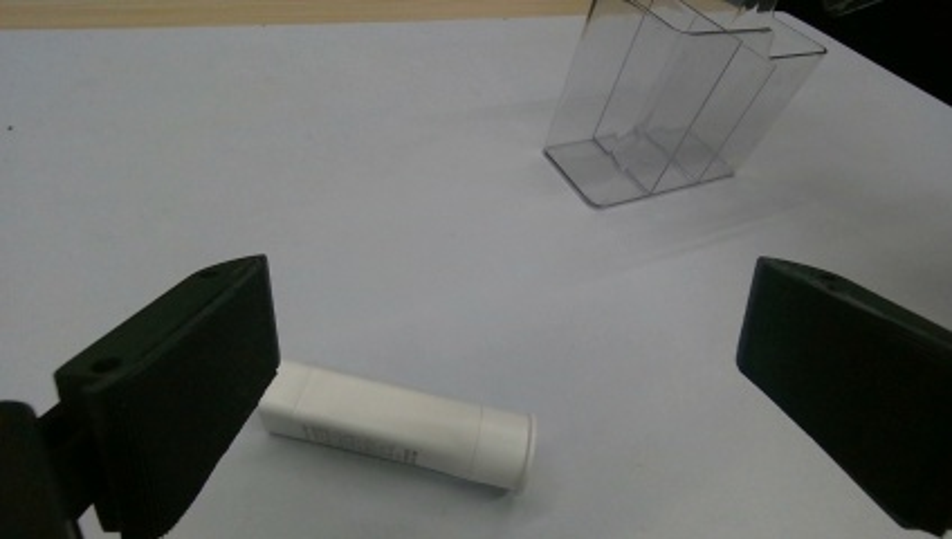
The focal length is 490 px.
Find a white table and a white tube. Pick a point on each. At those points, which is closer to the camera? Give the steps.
White table: pixel (340, 169), depth ≈ 25.9 cm
White tube: pixel (398, 425), depth ≈ 15.6 cm
Comparison: 15.6 < 25.9
Closer: white tube
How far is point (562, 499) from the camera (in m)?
0.17
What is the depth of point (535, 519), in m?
0.17
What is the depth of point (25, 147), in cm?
23.1
